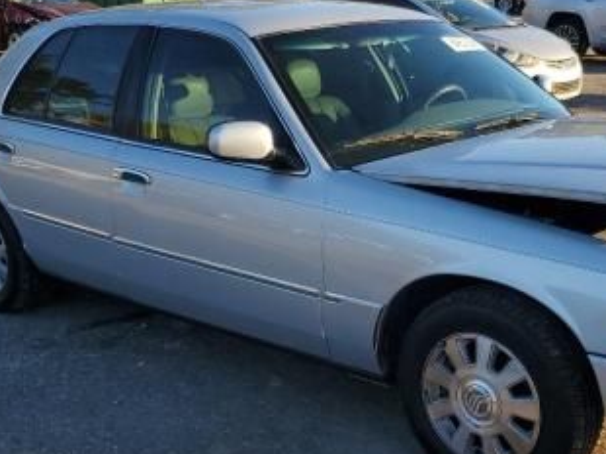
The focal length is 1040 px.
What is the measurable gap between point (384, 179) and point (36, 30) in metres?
2.57

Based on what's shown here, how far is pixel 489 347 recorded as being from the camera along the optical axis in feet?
11.1

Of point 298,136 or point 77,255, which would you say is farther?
point 77,255

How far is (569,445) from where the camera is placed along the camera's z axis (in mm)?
3239

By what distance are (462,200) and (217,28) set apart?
1.48 meters

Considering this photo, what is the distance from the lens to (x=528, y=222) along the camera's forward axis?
3393 mm

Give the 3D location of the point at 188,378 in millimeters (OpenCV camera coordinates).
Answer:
(-507, 679, 4718)

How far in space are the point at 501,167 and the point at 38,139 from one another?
2513 mm

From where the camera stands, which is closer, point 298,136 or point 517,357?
point 517,357

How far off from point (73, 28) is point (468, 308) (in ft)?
9.12

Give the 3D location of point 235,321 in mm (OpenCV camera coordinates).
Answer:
(-273, 390, 4317)

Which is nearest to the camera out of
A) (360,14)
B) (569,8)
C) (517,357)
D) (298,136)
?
(517,357)

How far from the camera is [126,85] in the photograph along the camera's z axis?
4.80 metres

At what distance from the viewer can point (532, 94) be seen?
15.7ft

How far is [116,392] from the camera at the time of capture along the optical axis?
462 centimetres

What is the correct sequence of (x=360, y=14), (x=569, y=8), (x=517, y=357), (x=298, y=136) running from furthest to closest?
1. (x=569, y=8)
2. (x=360, y=14)
3. (x=298, y=136)
4. (x=517, y=357)

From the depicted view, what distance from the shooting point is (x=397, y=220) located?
11.9ft

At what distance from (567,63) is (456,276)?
9293mm

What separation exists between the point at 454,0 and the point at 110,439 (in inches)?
436

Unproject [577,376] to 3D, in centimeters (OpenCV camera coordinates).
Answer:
(86, 47, 320)

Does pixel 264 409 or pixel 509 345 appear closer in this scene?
pixel 509 345

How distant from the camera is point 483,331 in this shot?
3.37 meters

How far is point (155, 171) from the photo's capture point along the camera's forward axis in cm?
450
